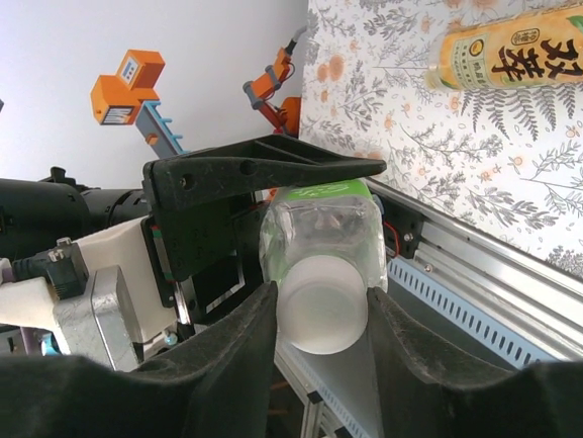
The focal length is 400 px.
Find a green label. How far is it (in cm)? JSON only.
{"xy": [349, 187], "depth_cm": 19.5}
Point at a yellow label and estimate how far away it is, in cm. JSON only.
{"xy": [560, 45], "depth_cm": 30.9}
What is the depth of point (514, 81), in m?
0.360
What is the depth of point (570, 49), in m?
0.304
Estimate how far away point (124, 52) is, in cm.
61.8
